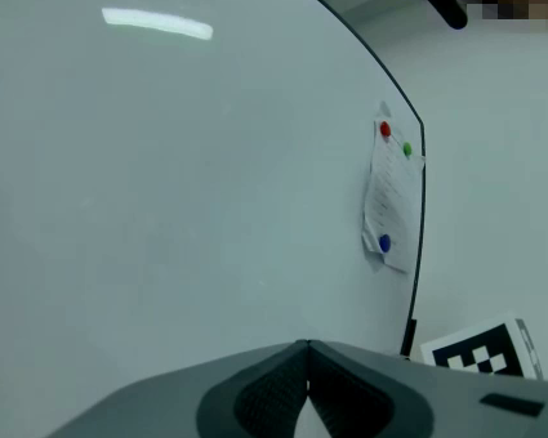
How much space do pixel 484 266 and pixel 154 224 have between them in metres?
0.68

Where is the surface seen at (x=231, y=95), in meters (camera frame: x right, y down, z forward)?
(-0.043, -0.119, 0.176)

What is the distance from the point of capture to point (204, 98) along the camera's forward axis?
163 millimetres

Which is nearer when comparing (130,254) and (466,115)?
(130,254)

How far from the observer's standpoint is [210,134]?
6.44 inches

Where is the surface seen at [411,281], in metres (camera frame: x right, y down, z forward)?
(0.302, 0.134, 0.348)

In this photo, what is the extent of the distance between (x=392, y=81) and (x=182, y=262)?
0.59 m

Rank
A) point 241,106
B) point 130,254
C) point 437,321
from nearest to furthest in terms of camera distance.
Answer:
1. point 130,254
2. point 241,106
3. point 437,321

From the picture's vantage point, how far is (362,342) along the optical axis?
24.4 cm

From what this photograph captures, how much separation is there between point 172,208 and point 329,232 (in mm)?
166

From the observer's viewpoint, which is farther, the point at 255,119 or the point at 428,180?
the point at 428,180

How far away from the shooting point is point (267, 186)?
18.8cm

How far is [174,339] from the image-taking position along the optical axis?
12.9 centimetres

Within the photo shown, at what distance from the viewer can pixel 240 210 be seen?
171 mm

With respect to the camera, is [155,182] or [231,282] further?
[231,282]

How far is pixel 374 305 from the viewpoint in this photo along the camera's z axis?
26.6 centimetres

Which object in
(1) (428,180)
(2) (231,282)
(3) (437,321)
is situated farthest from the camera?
(1) (428,180)

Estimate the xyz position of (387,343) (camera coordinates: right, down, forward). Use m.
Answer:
(0.211, 0.236, 0.284)

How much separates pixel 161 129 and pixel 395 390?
209 mm

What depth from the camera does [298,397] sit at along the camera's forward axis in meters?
0.08

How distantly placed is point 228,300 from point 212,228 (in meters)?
0.06

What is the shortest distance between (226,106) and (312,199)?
129 millimetres

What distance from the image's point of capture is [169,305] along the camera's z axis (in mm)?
132
